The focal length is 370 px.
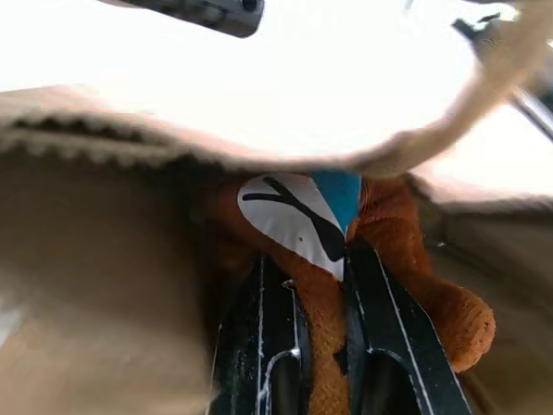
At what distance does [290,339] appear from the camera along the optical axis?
6.2 centimetres

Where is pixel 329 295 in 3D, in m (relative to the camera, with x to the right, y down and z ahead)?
(0.010, 0.017, 0.070)

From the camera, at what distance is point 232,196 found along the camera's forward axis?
8.1 centimetres

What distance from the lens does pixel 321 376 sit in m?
0.07

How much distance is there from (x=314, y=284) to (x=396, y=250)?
0.108 ft

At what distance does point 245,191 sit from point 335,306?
31mm

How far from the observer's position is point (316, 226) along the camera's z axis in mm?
79

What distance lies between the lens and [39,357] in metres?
0.06

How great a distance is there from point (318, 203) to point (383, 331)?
32mm

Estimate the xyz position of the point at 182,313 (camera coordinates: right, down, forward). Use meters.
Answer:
(-0.019, 0.021, 0.073)

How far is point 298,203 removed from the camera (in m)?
0.08

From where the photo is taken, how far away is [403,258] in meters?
0.09

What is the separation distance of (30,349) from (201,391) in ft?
0.10

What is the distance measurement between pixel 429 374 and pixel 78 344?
2.37 inches

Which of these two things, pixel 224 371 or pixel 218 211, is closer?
pixel 224 371

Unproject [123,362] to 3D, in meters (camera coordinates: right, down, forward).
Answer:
(-0.027, 0.027, 0.064)

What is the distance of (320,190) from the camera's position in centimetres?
8.9

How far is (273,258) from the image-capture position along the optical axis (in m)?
0.08

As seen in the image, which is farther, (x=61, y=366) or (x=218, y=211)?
(x=218, y=211)
